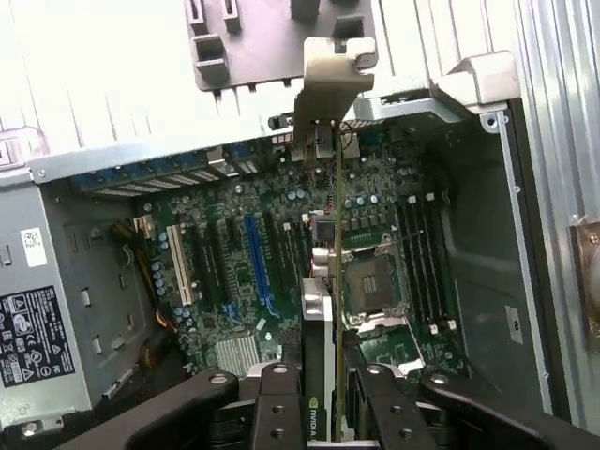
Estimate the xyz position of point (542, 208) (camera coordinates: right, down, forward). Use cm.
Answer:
(29.2, -2.5, 43.8)

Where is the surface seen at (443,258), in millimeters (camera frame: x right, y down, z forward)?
(162, 32, 411)

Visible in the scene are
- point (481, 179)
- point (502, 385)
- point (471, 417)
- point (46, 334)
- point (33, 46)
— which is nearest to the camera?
point (471, 417)

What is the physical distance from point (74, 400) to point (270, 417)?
25.0 cm

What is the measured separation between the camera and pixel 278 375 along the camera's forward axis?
0.105 metres

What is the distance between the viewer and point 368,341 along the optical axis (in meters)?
0.411

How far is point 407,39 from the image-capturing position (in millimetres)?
419

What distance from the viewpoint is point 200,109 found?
413 millimetres

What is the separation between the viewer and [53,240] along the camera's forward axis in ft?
0.838

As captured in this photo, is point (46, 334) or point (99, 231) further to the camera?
point (99, 231)

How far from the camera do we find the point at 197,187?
0.398 meters

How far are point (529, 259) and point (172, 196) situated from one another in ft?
1.100

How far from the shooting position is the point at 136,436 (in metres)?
0.075

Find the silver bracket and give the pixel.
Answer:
[330,84]

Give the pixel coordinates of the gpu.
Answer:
(330,282)

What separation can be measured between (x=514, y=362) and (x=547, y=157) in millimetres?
259

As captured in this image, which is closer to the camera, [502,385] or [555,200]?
[502,385]

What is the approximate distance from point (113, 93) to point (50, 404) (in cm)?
31.6

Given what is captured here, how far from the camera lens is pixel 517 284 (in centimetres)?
28.6
